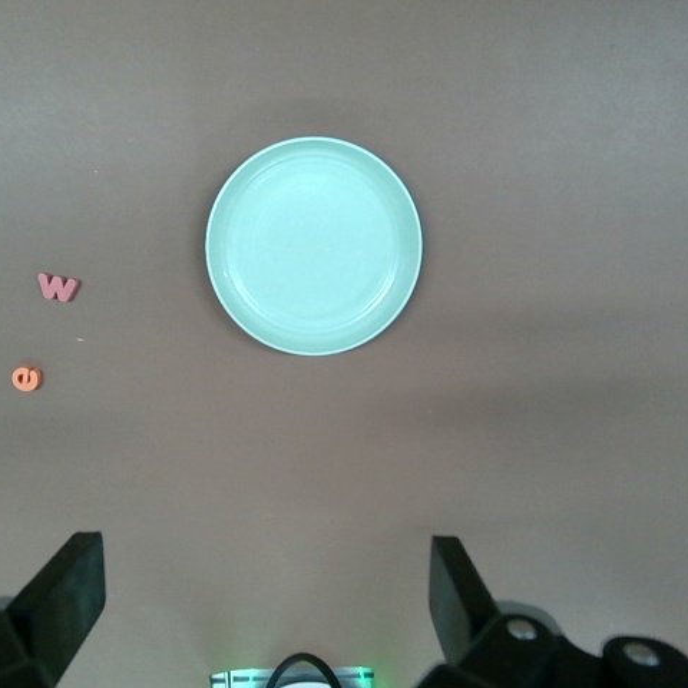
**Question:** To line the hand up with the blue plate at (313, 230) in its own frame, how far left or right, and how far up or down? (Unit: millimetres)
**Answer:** right by 18mm, up by 126mm

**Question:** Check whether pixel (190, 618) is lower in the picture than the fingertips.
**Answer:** yes

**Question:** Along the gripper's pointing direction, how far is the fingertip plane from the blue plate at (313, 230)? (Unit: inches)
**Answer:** ~14.8in

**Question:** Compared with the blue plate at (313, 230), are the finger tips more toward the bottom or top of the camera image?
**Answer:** bottom

